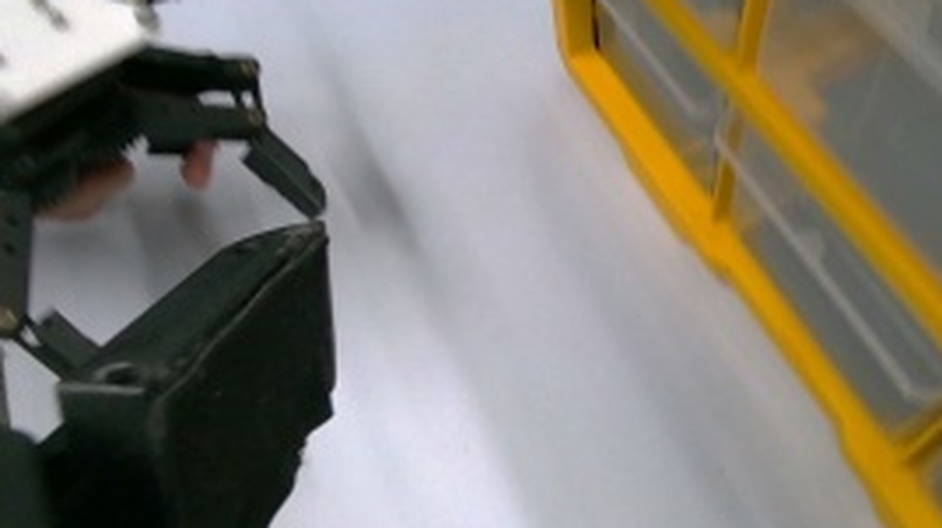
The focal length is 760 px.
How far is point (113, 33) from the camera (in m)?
0.24
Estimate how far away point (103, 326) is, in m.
0.35
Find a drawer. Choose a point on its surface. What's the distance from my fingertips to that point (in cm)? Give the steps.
Where the fingertips would meet: pixel (629, 260), depth ≈ 11.2 cm
Drawer: pixel (894, 361), depth ≈ 23.3 cm
Ahead = object depth − fingertip depth = 23.3 − 11.2 = 12.1 cm
Right of the fingertips ≈ 9.2 cm
Down from the fingertips ≈ 4.0 cm
Distance = √(ahead² + right² + down²) = √(12.1² + 9.2² + 4.0²) = 15.7 cm
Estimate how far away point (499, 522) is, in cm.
29.9
